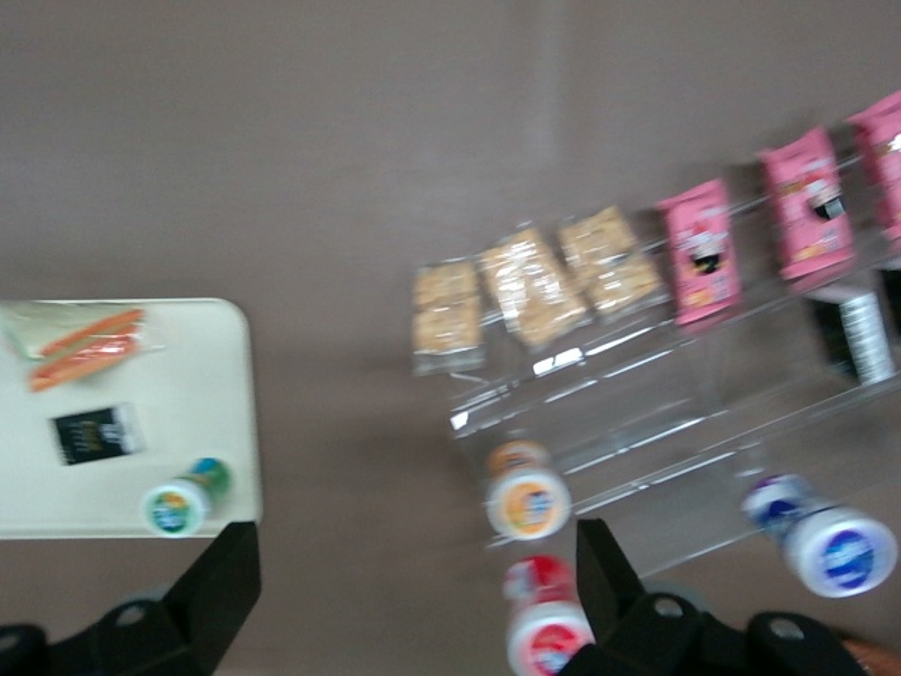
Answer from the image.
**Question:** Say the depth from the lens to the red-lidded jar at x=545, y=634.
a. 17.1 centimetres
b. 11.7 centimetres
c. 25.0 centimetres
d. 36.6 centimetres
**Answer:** d

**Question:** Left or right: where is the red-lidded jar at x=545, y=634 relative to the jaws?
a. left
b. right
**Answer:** b

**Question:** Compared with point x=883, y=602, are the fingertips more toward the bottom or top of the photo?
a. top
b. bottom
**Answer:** a

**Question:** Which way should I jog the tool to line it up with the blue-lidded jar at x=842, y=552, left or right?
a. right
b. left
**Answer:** a

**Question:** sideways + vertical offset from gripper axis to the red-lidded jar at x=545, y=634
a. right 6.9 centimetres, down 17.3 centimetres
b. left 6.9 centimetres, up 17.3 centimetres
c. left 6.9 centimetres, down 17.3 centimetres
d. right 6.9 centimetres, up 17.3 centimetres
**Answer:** a

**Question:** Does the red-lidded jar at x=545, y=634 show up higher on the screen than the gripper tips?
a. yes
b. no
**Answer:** b

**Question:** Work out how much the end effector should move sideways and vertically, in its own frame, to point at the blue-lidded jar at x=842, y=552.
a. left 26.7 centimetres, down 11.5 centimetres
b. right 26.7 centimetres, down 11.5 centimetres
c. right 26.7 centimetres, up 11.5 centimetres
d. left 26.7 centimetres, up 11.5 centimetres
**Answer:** b

